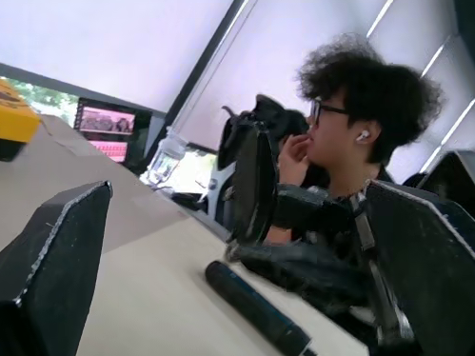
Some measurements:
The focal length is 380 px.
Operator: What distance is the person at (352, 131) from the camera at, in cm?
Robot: 79.5 cm
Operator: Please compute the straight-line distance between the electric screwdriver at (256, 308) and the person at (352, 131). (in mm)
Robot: 461 mm
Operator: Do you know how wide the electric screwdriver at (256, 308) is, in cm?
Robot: 3.8 cm
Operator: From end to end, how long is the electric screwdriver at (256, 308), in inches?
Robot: 6.8 in
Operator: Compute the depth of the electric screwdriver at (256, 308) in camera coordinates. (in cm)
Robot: 50.8 cm
